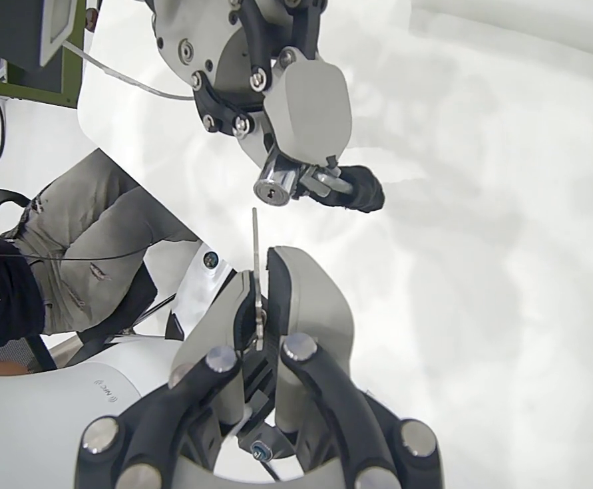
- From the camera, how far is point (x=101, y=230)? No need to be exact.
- Measured from the camera, point (x=101, y=230) is 75 cm away.
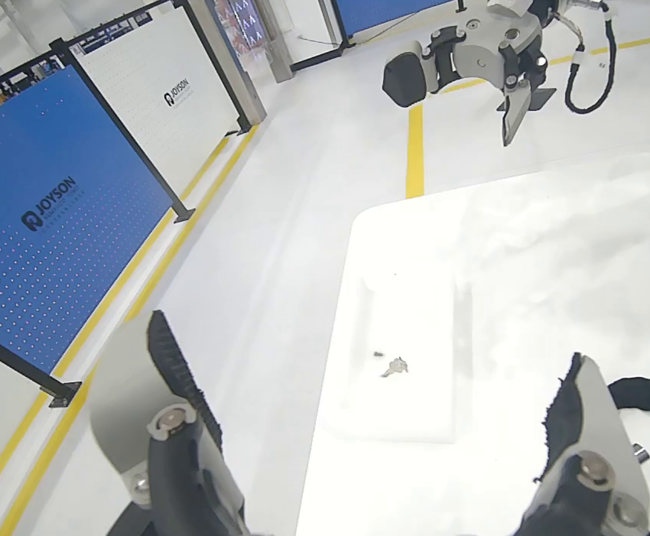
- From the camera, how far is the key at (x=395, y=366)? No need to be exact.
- Measured from the camera, the key at (x=395, y=366) is 48 cm away.
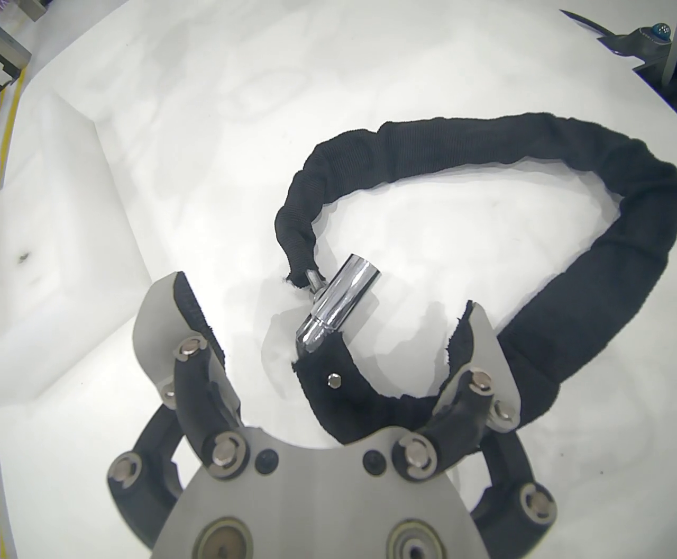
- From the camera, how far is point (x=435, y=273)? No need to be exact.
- Measured from the camera, point (x=435, y=273) is 15 cm away.
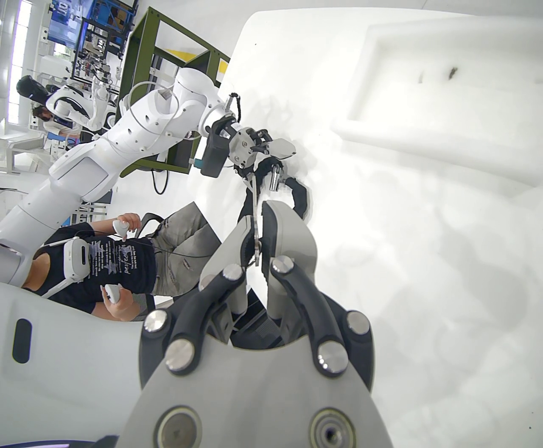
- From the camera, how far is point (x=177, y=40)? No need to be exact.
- Measured from the camera, point (x=177, y=40) is 255 cm away.
